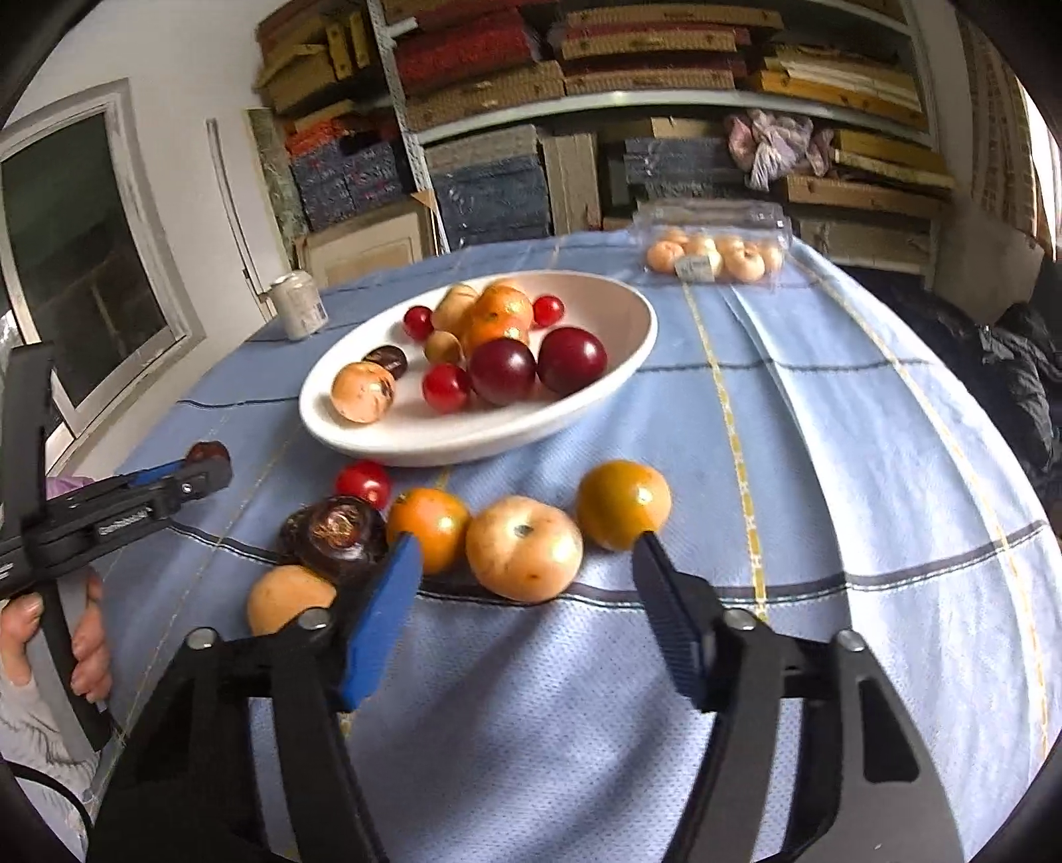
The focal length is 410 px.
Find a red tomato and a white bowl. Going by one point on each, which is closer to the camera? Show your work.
Red tomato: pixel (448, 385), depth ≈ 24.0 cm
White bowl: pixel (503, 433), depth ≈ 18.3 cm
Depths: 18.3 < 24.0
Answer: white bowl
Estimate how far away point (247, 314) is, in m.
1.27
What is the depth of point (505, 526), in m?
0.15
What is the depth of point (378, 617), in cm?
7.9
